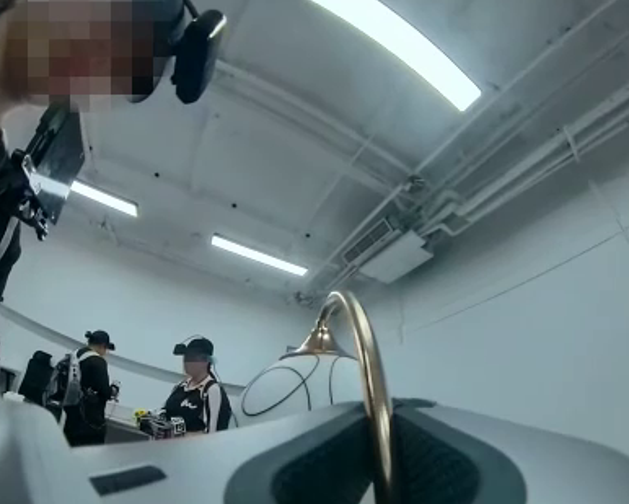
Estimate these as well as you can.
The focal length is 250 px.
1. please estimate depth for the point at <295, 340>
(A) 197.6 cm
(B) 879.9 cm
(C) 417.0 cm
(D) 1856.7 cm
C
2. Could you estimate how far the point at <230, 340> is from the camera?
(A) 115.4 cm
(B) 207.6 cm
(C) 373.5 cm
C
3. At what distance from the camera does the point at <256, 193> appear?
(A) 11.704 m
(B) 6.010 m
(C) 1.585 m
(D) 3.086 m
D
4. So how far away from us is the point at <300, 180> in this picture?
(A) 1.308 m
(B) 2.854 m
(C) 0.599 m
B
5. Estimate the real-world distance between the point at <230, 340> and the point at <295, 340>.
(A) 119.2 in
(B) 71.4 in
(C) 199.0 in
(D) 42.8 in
D
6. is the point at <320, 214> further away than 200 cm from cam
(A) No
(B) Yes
B
